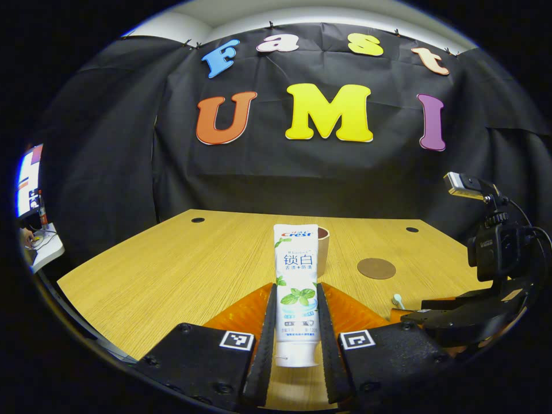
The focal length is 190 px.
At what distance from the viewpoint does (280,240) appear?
0.141 m

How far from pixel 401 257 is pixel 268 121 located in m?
0.705

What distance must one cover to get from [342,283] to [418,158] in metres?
0.649

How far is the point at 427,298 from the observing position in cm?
20.7

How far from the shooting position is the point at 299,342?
0.298 ft

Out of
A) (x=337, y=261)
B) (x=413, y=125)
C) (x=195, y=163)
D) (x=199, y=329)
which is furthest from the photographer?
(x=195, y=163)

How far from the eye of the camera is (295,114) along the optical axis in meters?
0.636

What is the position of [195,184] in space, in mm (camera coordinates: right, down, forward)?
(-373, -119, 782)

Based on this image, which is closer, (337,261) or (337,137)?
(337,261)

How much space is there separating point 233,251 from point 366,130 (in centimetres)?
66.1

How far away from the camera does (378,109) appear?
1.813 feet

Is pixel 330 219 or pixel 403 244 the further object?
pixel 330 219

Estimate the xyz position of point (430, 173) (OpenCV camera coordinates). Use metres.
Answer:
(0.635, -0.170, 0.554)

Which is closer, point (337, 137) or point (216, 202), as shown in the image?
point (337, 137)

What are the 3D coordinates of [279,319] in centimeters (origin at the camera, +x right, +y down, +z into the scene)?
(0.0, 8.7, 10.4)

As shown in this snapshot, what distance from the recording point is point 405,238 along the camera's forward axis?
46.6 cm

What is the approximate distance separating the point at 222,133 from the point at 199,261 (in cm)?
59.8

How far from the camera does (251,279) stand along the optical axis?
0.329m

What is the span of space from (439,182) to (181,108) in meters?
1.245

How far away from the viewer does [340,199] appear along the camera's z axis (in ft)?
2.253

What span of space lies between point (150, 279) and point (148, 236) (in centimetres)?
27.1

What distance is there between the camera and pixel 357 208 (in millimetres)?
682

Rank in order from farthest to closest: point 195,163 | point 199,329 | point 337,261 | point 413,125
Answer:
point 195,163 > point 413,125 > point 337,261 > point 199,329
